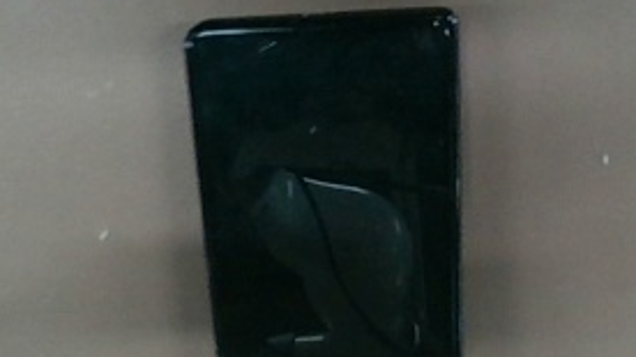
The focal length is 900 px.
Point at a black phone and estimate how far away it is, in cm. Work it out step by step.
Pixel: (321, 111)
Edges: (209, 270), (460, 264)
Size in pixels = sqrt((460 - 209)**2 + (270 - 264)**2) = 251 px
Physical size ~ 7.0 cm
Distance = focal length * physical size / size in pixels = 900 * 7.0 / 251 = 25.1 cm
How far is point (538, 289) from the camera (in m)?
0.264
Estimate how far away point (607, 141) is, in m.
0.250
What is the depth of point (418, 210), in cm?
24.2
